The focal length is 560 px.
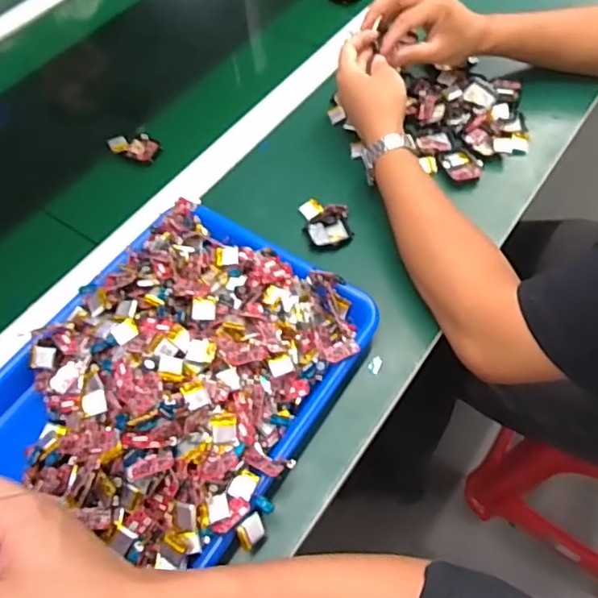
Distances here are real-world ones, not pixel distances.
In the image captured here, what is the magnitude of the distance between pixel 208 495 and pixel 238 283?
19.8 cm

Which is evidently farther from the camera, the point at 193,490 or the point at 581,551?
the point at 581,551

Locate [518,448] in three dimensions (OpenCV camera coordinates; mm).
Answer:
(366, 249, 932)

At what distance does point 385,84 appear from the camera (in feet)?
1.85

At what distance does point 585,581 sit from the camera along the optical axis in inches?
41.12

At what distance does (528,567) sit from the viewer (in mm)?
1017

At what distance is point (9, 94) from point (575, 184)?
110.7 centimetres

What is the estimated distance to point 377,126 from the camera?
0.57m

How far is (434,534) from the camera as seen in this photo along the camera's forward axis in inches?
42.01

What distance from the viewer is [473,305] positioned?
469 mm

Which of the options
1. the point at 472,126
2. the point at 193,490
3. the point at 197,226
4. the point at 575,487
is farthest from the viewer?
the point at 575,487

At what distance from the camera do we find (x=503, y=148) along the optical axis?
623 millimetres

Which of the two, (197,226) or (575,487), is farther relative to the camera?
(575,487)

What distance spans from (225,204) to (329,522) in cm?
68.7

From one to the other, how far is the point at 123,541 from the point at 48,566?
10.2 centimetres

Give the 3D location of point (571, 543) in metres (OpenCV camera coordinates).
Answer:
(0.465, 0.417, 0.953)

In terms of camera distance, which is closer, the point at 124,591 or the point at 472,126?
the point at 124,591

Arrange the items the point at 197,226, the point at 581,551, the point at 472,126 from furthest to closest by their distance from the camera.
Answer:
the point at 581,551, the point at 472,126, the point at 197,226

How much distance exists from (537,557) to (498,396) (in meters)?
0.49

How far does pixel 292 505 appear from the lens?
17.83 inches

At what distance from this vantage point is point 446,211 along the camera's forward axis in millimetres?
505

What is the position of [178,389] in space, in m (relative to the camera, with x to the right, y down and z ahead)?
(-0.094, 0.070, 0.435)

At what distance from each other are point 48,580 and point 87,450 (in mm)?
121
